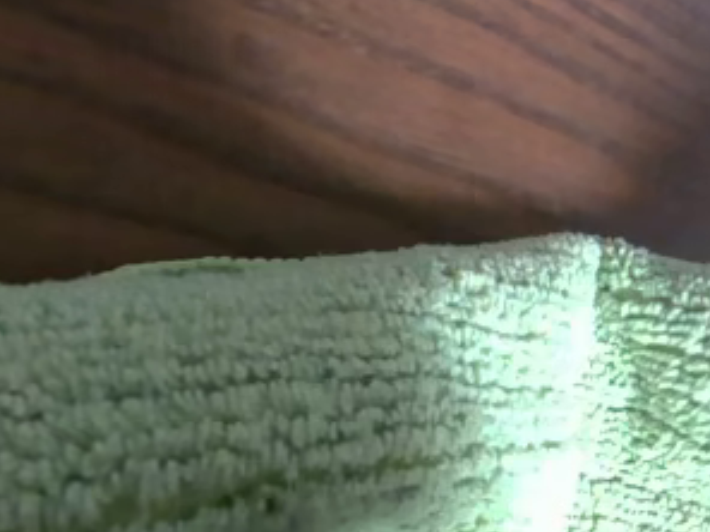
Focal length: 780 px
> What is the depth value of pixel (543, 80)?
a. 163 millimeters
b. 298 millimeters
a. 163 millimeters
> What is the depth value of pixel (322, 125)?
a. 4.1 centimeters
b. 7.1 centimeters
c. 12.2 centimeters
c. 12.2 centimeters
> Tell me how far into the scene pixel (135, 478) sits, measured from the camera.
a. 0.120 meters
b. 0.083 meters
b. 0.083 meters
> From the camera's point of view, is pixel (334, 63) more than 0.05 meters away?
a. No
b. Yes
b. Yes
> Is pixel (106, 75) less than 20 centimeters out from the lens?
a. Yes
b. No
a. Yes
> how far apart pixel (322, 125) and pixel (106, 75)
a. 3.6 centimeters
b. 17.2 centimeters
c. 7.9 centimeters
a. 3.6 centimeters
